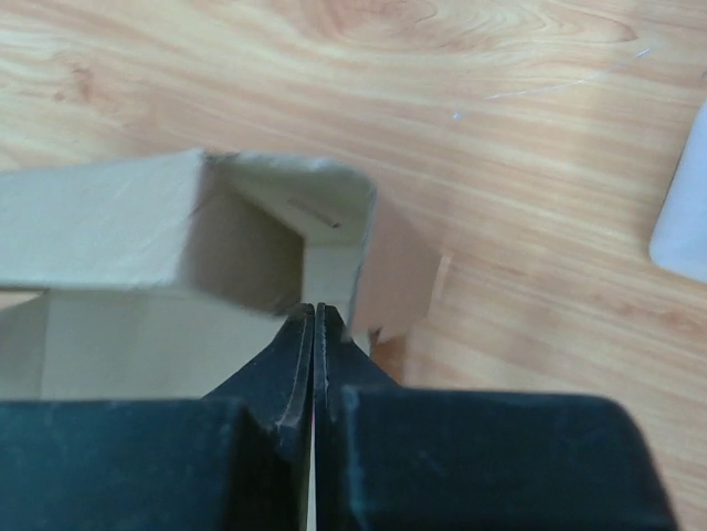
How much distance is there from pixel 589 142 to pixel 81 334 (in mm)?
278

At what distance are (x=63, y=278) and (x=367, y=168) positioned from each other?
158mm

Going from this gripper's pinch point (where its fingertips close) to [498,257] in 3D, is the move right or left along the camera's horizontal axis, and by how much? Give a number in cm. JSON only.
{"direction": "right", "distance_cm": 8.3}

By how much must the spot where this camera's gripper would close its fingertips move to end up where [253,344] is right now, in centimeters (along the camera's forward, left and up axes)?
(8.8, 3.2, -2.3)

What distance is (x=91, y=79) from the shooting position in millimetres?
277

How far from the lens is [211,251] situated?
109 mm

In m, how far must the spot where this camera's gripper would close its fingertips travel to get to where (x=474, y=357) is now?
0.102

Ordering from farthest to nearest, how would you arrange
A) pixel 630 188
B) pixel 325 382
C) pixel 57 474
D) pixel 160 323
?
pixel 160 323
pixel 630 188
pixel 325 382
pixel 57 474

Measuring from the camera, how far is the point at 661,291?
204 millimetres

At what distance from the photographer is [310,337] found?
0.378 feet

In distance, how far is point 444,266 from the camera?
8.77 inches

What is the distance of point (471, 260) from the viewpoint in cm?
22.1

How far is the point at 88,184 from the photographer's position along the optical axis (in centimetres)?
11.1

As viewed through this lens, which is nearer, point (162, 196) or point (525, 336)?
point (162, 196)

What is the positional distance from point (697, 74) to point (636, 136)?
0.111 ft

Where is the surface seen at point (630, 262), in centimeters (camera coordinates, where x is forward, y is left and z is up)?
(20.7, -11.5, 0.1)

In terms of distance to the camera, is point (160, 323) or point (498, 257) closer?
point (498, 257)

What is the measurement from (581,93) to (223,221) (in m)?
0.182

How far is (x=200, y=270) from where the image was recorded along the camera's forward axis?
0.105 m

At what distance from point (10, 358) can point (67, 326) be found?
0.044m

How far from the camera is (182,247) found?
0.329 feet

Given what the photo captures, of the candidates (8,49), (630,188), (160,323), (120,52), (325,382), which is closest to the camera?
(325,382)

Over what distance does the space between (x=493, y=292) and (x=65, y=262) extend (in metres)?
0.171

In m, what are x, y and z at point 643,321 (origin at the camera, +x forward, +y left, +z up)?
(0.204, -0.119, -0.023)

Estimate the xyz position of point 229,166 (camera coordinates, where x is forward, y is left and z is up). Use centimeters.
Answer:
(10.5, 2.8, 2.2)

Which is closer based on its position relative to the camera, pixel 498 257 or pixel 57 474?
pixel 57 474

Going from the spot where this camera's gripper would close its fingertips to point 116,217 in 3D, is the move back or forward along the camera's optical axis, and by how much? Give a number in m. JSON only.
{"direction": "back", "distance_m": 0.043}
